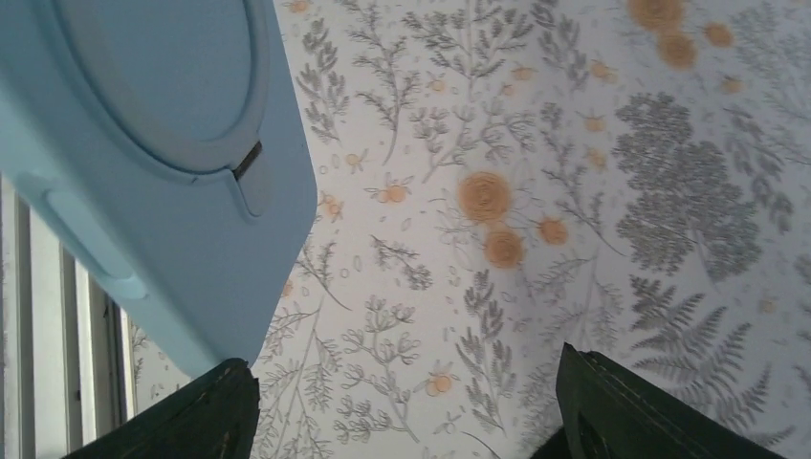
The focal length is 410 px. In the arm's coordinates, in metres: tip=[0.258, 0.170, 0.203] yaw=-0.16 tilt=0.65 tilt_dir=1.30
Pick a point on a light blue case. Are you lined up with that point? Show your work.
Light blue case: pixel (147, 95)
Going straight down, the gripper lands at: (397, 339)
Error right in the picture ~ -0.045 m
Error up in the picture ~ 0.048 m
Picture right, in the arm's axes = (cos(yaw), sin(yaw)) = (cos(-0.16), sin(-0.16)) = (0.987, -0.159)
Picture up, in the arm's axes = (-sin(yaw), cos(yaw)) = (0.159, 0.987)
Move = error right * picture right + error up * picture up = -0.045 * (0.987, -0.159) + 0.048 * (0.159, 0.987) = (-0.037, 0.055) m
Goal = tip + move = (0.258, 0.170) + (-0.037, 0.055) = (0.221, 0.225) m
Distance to move = sqrt((-0.037)**2 + 0.055**2) = 0.066 m
Lined up (within 0.02 m)? 0.066 >= 0.02, so no
